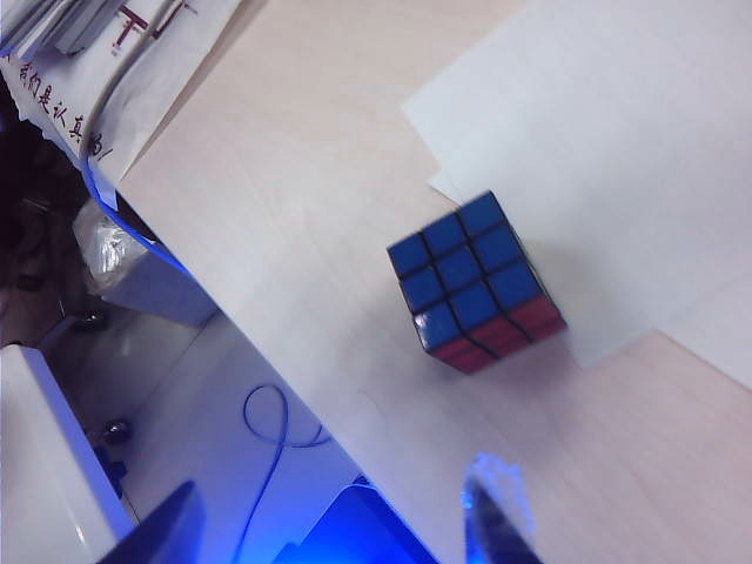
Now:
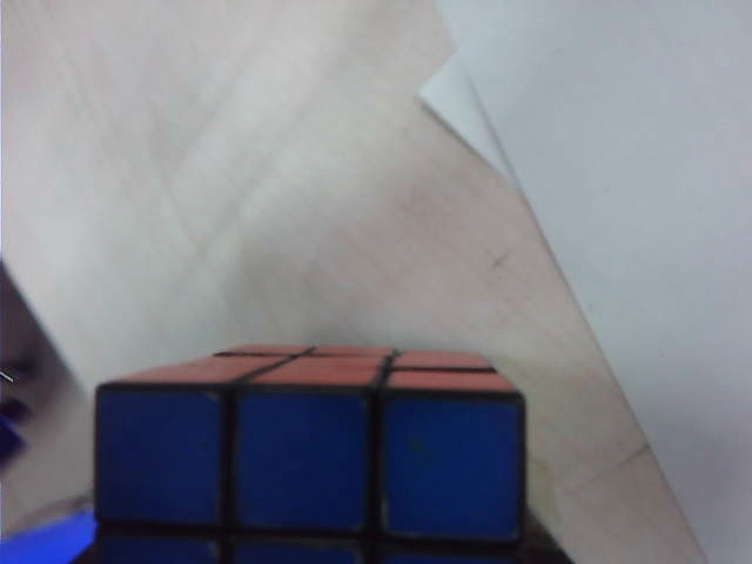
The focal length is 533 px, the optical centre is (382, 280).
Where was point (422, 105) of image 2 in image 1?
[429, 186]
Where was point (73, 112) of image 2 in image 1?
[259, 215]
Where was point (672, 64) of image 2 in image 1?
[516, 161]
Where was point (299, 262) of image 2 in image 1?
[377, 257]
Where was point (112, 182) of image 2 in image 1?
[280, 242]
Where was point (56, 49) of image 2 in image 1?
[251, 190]
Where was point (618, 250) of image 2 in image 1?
hidden
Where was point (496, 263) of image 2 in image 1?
hidden
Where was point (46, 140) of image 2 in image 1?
[242, 230]
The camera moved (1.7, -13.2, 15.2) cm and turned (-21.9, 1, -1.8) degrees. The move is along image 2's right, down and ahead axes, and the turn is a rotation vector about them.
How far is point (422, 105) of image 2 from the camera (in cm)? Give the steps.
Match in image 1: (429, 186)
Lens distortion: small
Corrected for the turn = (429, 186) rotated by (21.9, -1, 1.8) degrees = (433, -50)
Shift in y = -50 − 105 = -155 px
Pixels from centre = -50 − 280 = -330 px
Depth = (focal length × move down − pixels from centre × move ahead) ÷ shift = (533 × (-13.2) − (-330) × 15.2) ÷ (-155) = (-7035.6 − (-5016)) ÷ (-155) = -2019.6 ÷ (-155) = 13.0 cm
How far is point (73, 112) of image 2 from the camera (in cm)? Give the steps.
Match in image 1: (259, 215)
Lens distortion: small
Corrected for the turn = (259, 215) rotated by (21.9, -1, 1.8) degrees = (238, -19)
Shift in x = 238 − 73 = 165 px
Pixels from centre = 238 − 382 = -144 px
Depth = (focal length × move right − pixels from centre × move ahead) ÷ shift = (533 × 1.7 − (-144) × 15.2) ÷ 165 = (906.1 − (-2188.8)) ÷ 165 = 3094.9 ÷ 165 = 18.8 cm
